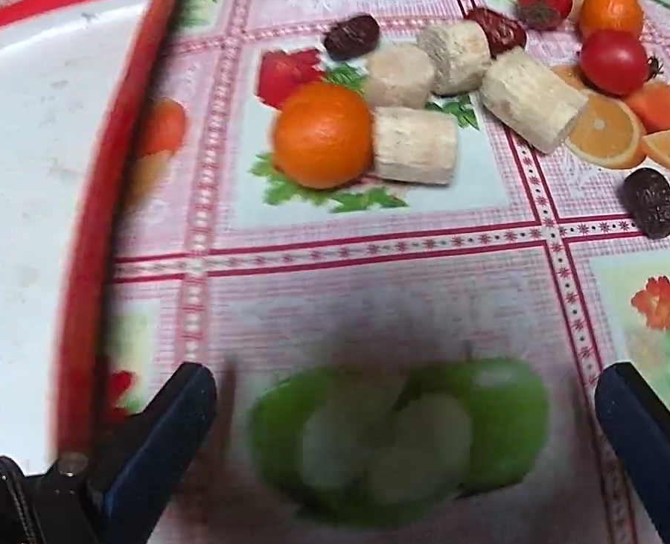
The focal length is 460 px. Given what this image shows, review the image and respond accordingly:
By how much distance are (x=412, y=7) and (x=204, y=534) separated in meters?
0.242

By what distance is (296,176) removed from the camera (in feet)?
0.475

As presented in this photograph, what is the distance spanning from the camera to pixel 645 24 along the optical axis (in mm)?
198

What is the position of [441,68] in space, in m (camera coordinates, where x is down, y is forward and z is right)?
(-0.079, 0.161, 0.040)

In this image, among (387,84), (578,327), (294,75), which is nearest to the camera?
(578,327)

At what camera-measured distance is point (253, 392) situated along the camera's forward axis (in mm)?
130

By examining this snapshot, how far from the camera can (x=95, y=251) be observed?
134 mm

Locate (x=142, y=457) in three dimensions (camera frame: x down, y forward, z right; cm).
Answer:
(3.7, 8.1, -3.9)

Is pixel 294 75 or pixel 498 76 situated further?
pixel 294 75

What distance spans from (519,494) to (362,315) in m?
0.071

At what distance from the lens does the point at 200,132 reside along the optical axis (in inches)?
6.94

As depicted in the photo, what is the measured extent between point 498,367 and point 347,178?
7.6cm

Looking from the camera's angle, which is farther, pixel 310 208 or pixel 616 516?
pixel 310 208

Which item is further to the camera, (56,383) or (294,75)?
(294,75)

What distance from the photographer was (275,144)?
14.2 cm

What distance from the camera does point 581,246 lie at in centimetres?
14.1

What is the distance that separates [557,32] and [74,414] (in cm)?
26.3

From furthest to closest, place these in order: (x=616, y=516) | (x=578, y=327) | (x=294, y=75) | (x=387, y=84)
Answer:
(x=294, y=75)
(x=387, y=84)
(x=578, y=327)
(x=616, y=516)

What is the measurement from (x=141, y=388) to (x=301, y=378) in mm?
52

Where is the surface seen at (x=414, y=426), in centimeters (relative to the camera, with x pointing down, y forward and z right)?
(4.4, 12.2, 2.1)

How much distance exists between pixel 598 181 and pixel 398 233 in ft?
0.272

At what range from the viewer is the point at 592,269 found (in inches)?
5.40

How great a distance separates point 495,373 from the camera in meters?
0.127
